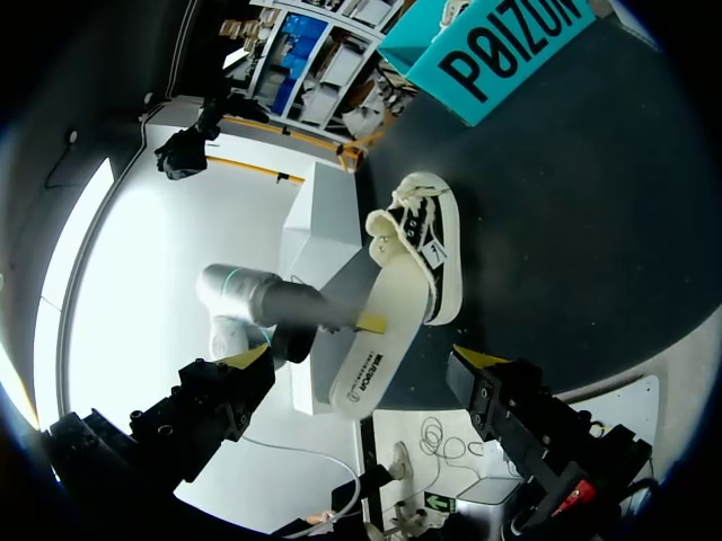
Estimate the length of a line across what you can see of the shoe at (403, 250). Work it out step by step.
Actual size ~ 13.4 cm
Endpoints: (370, 252), (459, 247)
Size in the image = sqrt((459 - 370)**2 + (252 - 247)**2) = 89 px
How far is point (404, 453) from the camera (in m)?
1.24
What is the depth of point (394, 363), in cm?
27.4
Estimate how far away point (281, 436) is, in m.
1.27
